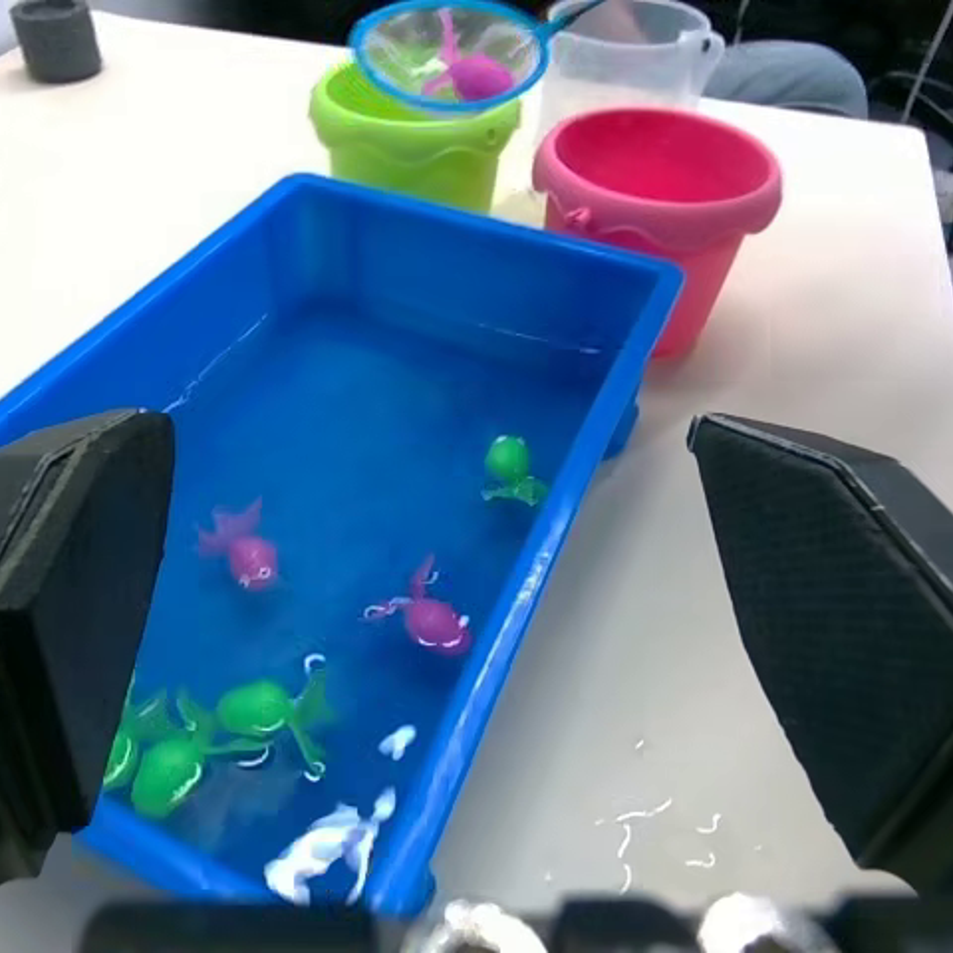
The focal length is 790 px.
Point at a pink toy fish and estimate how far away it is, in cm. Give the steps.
Pixel: (251, 556)
Edge pixels: (204, 557), (270, 542)
Span in the image = √((270 - 204)² + (557 - 542)²) = 68 px
Physical span ≈ 2.6 cm
Distance = focal length · physical span / span in the image = 790 · 2.6 / 68 = 30.2 cm
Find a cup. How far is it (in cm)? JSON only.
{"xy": [670, 183], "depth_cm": 40.7}
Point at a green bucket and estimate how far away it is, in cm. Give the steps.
Pixel: (396, 147)
Edge pixels: (309, 112), (497, 157)
Span in the image = √((497 - 309)² + (157 - 112)²) = 193 px
Physical span ≈ 9.9 cm
Distance = focal length · physical span / span in the image = 790 · 9.9 / 193 = 40.5 cm
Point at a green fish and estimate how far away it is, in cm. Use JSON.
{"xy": [259, 709], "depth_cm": 24.4}
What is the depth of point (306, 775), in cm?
23.5
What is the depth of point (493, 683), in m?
0.200
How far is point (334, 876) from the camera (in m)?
0.217
